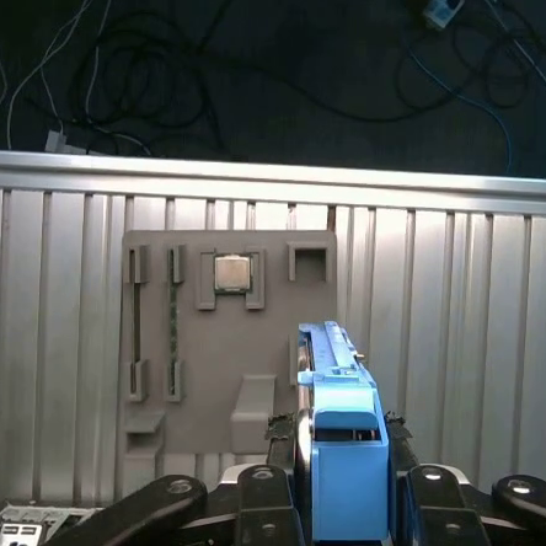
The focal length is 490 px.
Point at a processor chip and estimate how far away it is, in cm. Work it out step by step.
Position in the image: (231, 273)
Endpoints: (232, 255), (232, 292)
Size in the image = 292 - 255 = 37 px
True size ≈ 3.5 cm
Depth = focal length · true size / size in the image = 490 · 3.5 / 37 = 46.4 cm
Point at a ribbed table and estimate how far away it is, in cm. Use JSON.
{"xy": [529, 328], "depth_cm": 49.1}
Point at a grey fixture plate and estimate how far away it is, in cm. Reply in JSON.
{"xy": [191, 365], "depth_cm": 47.2}
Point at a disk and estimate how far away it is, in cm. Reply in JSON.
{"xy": [344, 481], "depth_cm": 12.5}
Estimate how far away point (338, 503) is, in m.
0.126
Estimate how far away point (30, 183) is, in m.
0.470
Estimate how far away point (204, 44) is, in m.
1.287
